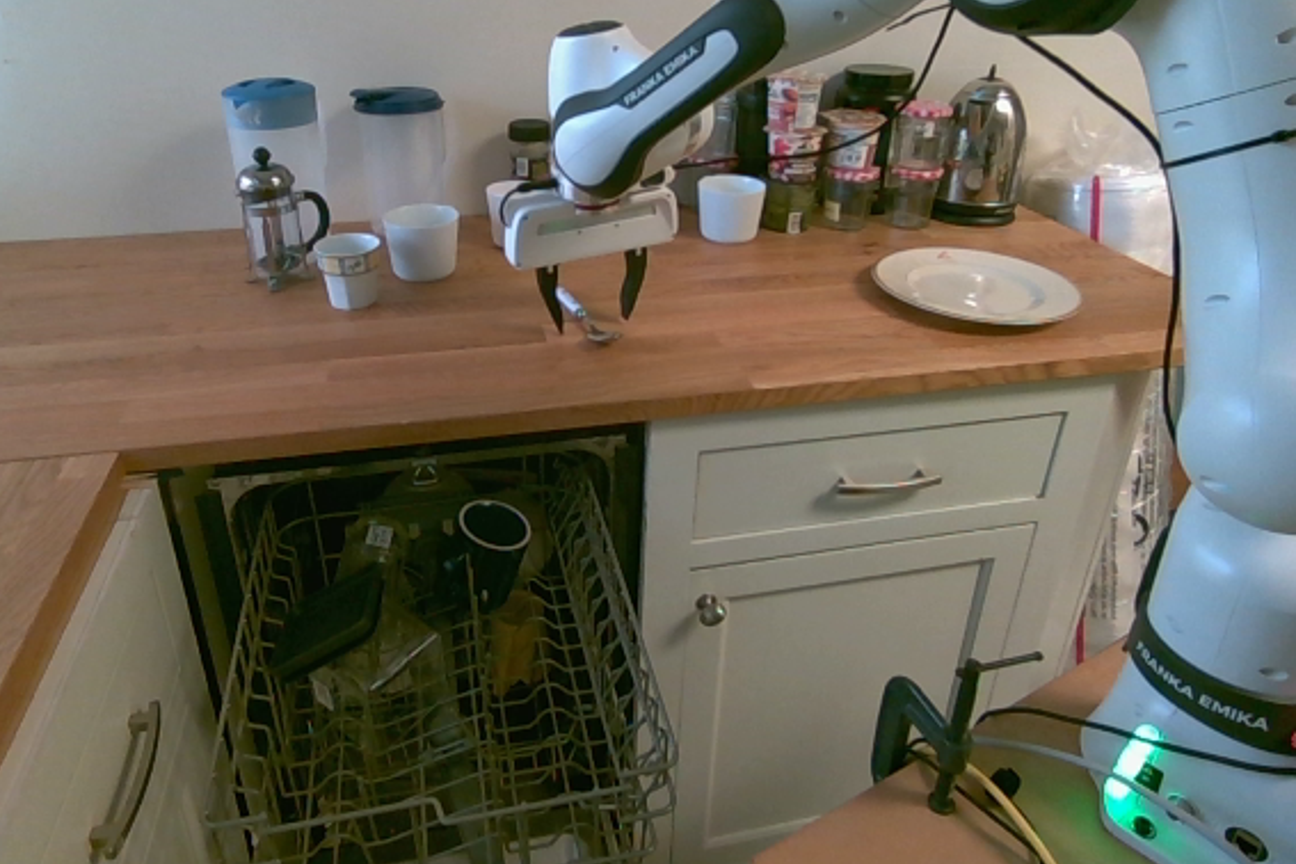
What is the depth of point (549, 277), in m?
1.038
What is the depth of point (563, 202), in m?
0.990
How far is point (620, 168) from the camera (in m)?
0.813
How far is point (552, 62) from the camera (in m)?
0.920
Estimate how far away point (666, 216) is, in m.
1.038
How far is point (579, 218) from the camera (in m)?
1.007
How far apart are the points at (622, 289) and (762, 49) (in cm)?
43.4
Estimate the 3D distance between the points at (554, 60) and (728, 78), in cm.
24.4
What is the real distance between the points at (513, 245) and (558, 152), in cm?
18.1
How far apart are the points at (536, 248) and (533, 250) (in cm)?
0.4
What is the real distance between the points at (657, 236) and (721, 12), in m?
0.367
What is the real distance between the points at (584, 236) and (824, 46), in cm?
37.0
